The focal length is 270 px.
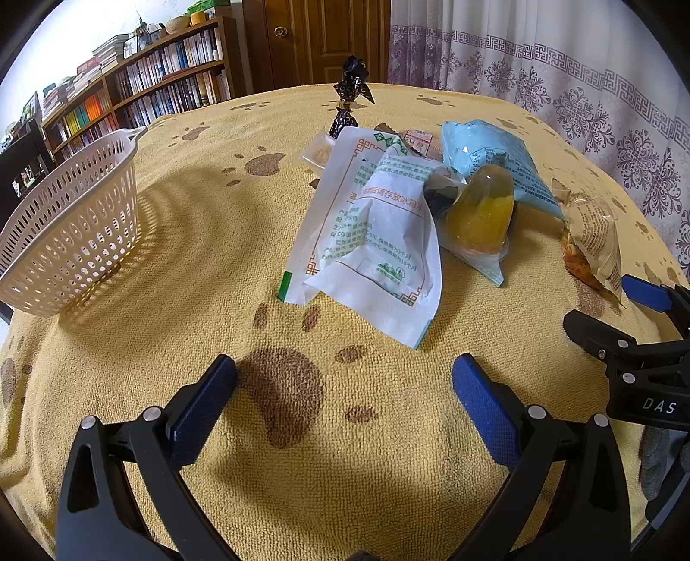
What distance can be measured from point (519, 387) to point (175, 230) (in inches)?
9.21

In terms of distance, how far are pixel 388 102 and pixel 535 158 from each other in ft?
0.733

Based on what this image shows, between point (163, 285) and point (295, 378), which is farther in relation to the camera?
point (163, 285)

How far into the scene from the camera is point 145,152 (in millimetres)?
257

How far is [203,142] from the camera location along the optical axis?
254 millimetres

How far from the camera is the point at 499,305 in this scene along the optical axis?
4.93 inches

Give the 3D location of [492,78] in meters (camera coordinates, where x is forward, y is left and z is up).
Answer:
(0.556, -0.480, 0.655)

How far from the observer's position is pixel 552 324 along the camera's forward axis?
0.116m

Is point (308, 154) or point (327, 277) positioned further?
point (308, 154)

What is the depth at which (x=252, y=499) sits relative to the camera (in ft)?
0.240

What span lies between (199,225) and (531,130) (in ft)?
1.676

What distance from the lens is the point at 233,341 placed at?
0.116 m

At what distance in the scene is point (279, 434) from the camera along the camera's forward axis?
91 millimetres

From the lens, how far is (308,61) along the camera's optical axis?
1.127 meters

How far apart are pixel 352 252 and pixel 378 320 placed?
1.33 inches

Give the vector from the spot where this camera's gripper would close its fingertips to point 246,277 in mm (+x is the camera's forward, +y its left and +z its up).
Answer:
(8, 53, 38)

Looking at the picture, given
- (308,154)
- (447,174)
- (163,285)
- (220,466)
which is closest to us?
(220,466)

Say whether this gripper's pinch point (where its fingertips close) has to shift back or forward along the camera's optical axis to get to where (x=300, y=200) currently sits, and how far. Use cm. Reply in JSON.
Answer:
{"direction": "forward", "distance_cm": 4.8}

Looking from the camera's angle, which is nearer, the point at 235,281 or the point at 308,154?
the point at 235,281

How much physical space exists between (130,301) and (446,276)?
19.1cm

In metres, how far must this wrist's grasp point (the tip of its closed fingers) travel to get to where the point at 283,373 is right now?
0.034

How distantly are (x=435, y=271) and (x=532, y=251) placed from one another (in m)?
0.096

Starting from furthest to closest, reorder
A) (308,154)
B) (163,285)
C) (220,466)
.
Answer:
(308,154) → (163,285) → (220,466)

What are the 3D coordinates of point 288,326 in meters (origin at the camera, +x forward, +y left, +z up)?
(0.121, 0.025, -0.021)

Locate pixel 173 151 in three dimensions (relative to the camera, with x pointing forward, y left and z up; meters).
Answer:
(0.248, 0.209, 0.161)

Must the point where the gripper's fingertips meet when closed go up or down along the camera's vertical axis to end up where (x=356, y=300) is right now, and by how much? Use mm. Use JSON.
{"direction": "up", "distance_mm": 27}

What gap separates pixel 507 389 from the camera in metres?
0.074
